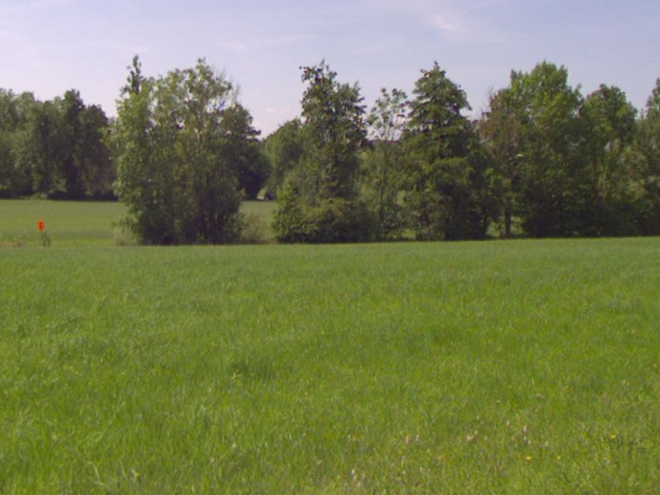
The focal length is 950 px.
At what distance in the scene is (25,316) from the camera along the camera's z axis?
1281 centimetres

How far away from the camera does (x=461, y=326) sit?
1308cm

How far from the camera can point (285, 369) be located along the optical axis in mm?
9143

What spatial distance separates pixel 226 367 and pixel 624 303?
10.1 m

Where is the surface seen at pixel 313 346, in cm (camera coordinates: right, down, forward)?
(-21, 102, 1038)

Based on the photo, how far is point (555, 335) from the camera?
1258 cm

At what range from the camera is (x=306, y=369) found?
9.25 m

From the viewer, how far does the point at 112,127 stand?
67.2 metres

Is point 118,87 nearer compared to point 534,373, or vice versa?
point 534,373

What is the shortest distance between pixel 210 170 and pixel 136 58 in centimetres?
1011

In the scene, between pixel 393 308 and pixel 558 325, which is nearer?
pixel 558 325

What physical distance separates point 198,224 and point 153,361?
2669 inches

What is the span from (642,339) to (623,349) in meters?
1.00

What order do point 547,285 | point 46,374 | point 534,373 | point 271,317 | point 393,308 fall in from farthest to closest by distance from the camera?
1. point 547,285
2. point 393,308
3. point 271,317
4. point 534,373
5. point 46,374

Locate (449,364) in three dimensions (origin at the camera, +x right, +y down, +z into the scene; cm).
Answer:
(119, 114, 1009)

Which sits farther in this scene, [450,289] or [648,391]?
[450,289]

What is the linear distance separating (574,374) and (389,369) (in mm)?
1725

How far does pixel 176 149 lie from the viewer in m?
67.4

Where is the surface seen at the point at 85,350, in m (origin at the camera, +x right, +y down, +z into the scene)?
(-2.51, 1.02, 9.58)

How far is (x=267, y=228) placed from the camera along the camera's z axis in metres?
79.4

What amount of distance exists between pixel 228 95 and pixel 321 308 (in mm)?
59926

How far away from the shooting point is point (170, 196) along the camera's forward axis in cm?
6668

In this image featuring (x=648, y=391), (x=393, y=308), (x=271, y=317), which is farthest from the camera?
(x=393, y=308)
